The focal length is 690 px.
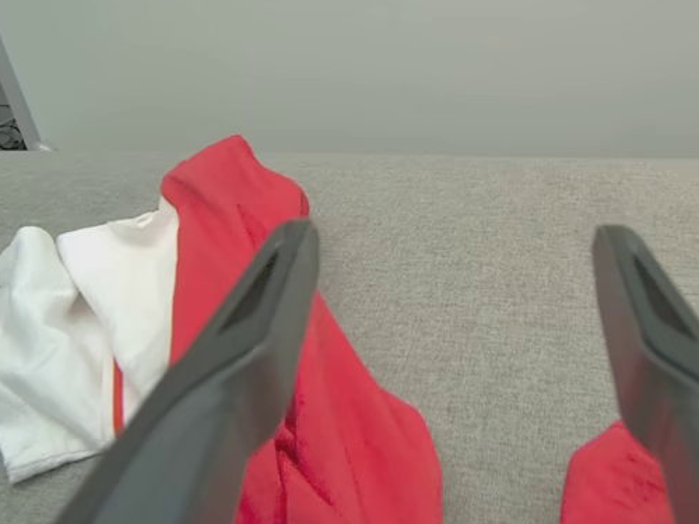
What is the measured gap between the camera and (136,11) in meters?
0.756

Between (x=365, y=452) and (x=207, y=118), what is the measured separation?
643mm

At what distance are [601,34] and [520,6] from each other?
8.1 cm

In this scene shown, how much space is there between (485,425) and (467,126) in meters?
0.493

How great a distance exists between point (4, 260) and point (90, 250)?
38 millimetres

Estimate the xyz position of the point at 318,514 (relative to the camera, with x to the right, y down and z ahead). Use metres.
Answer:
(-0.008, 0.070, 0.203)

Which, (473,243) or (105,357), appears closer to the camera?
(105,357)

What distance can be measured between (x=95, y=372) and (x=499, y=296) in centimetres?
17.9

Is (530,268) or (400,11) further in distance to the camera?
(400,11)

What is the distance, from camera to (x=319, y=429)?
231 millimetres

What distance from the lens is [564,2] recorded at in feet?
1.969

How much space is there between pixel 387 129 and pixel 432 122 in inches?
2.04

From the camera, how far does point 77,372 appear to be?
11.70 inches

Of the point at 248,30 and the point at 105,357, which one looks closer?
the point at 105,357

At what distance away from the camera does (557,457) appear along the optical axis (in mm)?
250

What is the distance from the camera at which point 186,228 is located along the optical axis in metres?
0.319

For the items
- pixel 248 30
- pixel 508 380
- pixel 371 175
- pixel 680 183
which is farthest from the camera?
pixel 248 30

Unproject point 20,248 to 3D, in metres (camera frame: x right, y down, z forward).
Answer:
(-0.155, -0.008, 0.347)

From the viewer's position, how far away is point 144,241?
1.188 ft

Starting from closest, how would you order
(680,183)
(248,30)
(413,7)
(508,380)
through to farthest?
(508,380) → (680,183) → (413,7) → (248,30)

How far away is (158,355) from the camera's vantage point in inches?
11.26

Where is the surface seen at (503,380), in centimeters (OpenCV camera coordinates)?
(6.3, 4.8, 28.3)

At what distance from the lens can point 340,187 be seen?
0.448 metres
